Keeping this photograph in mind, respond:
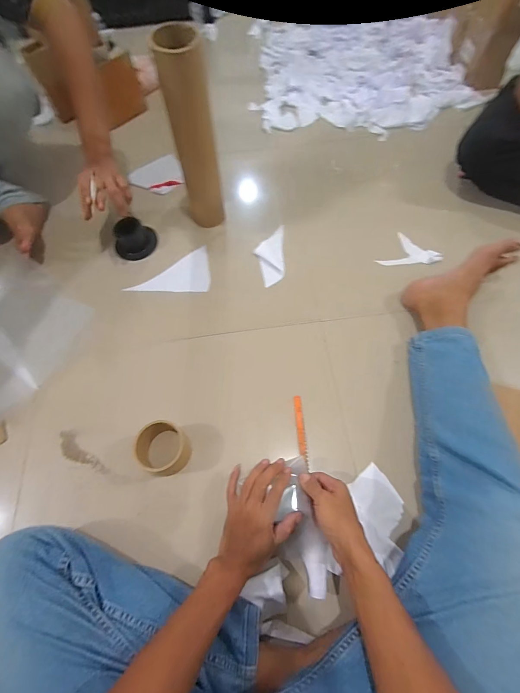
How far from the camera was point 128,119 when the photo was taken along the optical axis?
104.2 cm

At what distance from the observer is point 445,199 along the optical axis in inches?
34.18

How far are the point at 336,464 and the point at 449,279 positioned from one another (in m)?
0.430

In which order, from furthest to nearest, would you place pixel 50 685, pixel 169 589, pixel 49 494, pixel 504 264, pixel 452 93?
pixel 452 93 > pixel 504 264 > pixel 49 494 > pixel 169 589 > pixel 50 685

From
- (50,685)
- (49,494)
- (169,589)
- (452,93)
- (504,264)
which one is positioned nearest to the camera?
(50,685)

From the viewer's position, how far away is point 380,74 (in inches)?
42.28

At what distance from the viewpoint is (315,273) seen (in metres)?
0.764

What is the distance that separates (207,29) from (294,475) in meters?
1.716

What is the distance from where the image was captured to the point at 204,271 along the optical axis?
2.559ft

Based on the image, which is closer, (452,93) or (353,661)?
(353,661)

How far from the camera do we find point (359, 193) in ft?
2.972

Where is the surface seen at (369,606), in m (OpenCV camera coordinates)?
(0.129, 0.305, 0.377)

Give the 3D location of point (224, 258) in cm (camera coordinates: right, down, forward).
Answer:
(-8.9, -21.9, 79.8)

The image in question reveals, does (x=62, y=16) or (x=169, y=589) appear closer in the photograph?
(x=169, y=589)

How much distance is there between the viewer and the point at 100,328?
690 millimetres

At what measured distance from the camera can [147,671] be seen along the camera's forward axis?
1.118ft

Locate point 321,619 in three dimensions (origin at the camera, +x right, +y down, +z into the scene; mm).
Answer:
(94, 413, 486)

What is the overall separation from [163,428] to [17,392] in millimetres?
351

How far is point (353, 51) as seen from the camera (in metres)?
1.163

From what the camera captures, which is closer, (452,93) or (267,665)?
(267,665)

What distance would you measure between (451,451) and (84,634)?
570 mm

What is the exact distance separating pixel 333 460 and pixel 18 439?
60.3 centimetres

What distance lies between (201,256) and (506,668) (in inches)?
32.92
